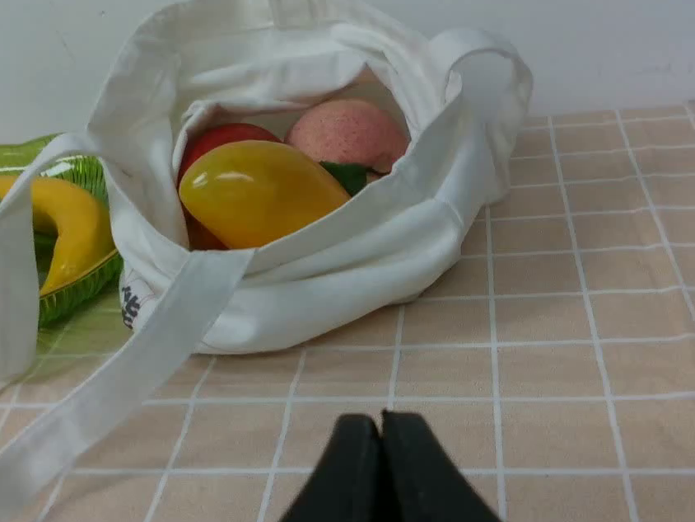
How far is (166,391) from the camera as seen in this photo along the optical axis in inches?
14.48

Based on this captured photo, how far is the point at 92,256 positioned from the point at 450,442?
9.58 inches

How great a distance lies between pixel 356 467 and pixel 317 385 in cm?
27.6

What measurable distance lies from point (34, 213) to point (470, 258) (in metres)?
0.274

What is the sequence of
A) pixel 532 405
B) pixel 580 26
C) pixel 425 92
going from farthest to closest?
pixel 580 26 → pixel 425 92 → pixel 532 405

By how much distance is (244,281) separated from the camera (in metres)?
0.338

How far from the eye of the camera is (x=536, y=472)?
308mm

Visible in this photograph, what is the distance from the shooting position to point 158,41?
0.448 m

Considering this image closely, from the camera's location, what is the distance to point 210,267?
1.045 ft

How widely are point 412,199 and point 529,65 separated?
0.885 ft

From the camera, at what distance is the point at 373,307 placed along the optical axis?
36.8 cm

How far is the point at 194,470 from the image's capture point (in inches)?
12.79

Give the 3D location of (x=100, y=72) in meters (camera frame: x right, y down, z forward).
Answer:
(-0.198, -0.151, 0.599)

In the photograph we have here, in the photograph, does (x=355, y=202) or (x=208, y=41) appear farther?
(x=208, y=41)

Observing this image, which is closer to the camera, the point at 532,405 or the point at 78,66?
the point at 532,405

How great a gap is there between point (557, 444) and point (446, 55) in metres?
0.214

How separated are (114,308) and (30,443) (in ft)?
0.447

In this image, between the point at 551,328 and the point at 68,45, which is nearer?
the point at 551,328

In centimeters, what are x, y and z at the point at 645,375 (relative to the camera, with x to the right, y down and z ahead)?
(13.8, 5.3, 34.9)

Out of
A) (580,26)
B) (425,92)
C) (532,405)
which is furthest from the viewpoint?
(580,26)

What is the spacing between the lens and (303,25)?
1.546ft

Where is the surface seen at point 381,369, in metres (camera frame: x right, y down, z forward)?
(0.017, 0.053, 0.368)

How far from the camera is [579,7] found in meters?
0.548
